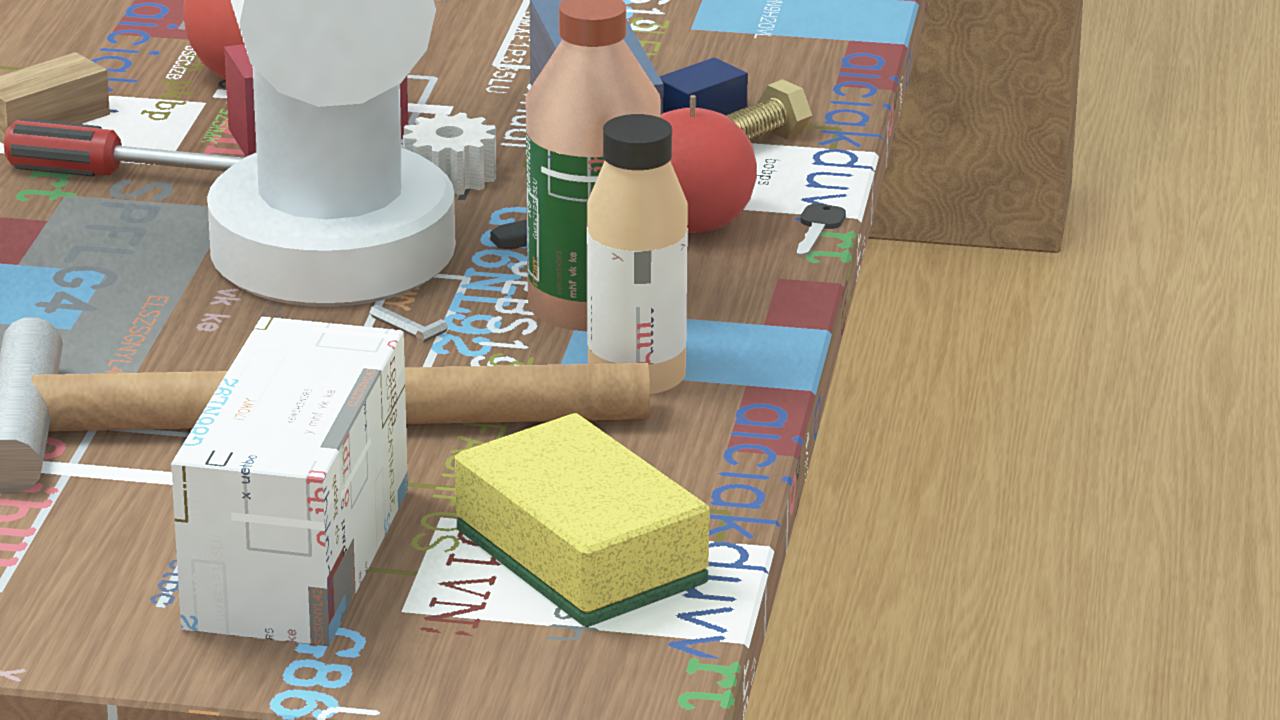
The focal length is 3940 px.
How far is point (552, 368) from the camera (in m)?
1.707
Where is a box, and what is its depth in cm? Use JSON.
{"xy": [291, 481], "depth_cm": 152.2}
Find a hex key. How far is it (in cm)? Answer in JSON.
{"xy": [408, 324], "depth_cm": 178.6}
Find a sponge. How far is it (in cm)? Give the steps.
Location: (582, 519)
Endpoints: (476, 447), (682, 591)
Size in the image = sqrt((682 - 476)^2 + (591 - 447)^2) = 251 px
Real size: about 10.7 cm
Distance = focal length * real size / size in the image = 3940 * 10.7 / 251 = 168.0 cm
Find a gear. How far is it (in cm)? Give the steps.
Location: (456, 148)
Endpoints: (419, 154), (495, 154)
Size in the image = 495 - 419 = 76 px
Real size: about 3.8 cm
Distance = focal length * real size / size in the image = 3940 * 3.8 / 76 = 197.0 cm
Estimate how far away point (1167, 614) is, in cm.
305.3
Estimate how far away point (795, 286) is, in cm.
183.2
